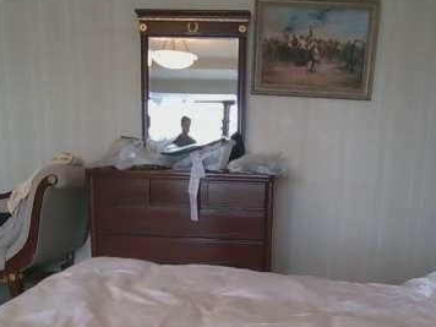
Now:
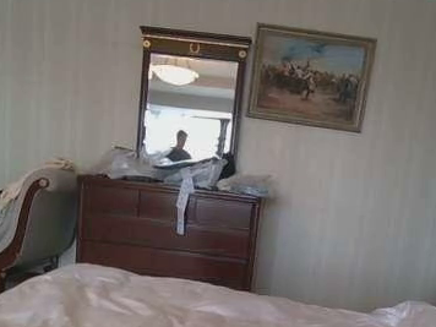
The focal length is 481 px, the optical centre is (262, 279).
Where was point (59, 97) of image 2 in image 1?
[59, 91]
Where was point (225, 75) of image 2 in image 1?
[226, 54]
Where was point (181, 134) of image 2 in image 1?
[185, 120]
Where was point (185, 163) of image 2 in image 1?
[194, 147]
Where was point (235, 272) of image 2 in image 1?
[254, 254]
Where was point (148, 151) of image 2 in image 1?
[154, 139]
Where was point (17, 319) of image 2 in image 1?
[41, 319]
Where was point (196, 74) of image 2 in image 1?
[195, 56]
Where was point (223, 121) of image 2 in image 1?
[226, 104]
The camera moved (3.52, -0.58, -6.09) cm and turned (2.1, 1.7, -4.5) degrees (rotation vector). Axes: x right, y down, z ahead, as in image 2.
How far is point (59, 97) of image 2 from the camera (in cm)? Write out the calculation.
Same point in image 1: (59, 91)
Lens distortion: small
With the camera's turn undone = (59, 91) rotated by (-2.1, -1.7, 4.5) degrees = (60, 93)
Shift in y = 93 − 97 = -4 px, too small to triangulate
Estimated depth ≈ 342.0 cm
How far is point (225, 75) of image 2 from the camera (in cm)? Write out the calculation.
Same point in image 1: (226, 54)
Lens distortion: small
With the camera's turn undone = (226, 54) rotated by (-2.1, -1.7, 4.5) degrees = (229, 72)
Shift in x = 229 − 225 = 4 px, too small to triangulate
Estimated depth ≈ 329.9 cm
